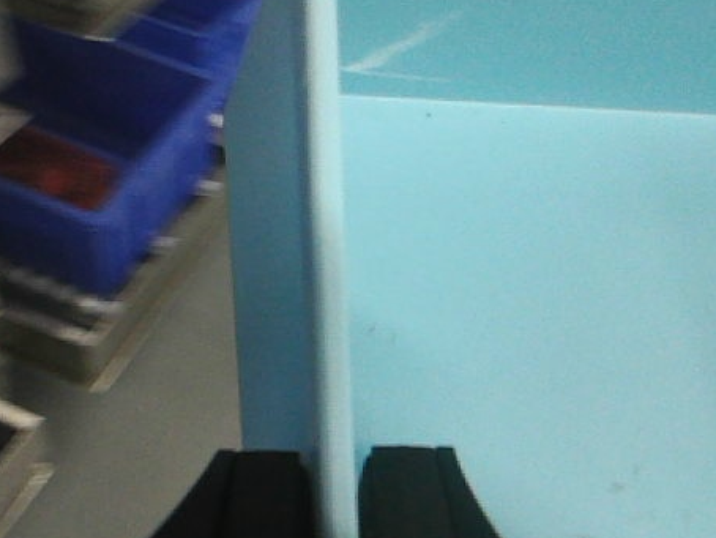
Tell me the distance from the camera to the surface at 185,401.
1175 millimeters

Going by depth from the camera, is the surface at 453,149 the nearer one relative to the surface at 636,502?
nope

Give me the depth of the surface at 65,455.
1093 millimeters

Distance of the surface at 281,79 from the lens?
144 millimeters

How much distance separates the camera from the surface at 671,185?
255 millimeters

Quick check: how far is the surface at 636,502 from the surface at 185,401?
1034 millimeters

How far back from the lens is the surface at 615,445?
215 millimeters

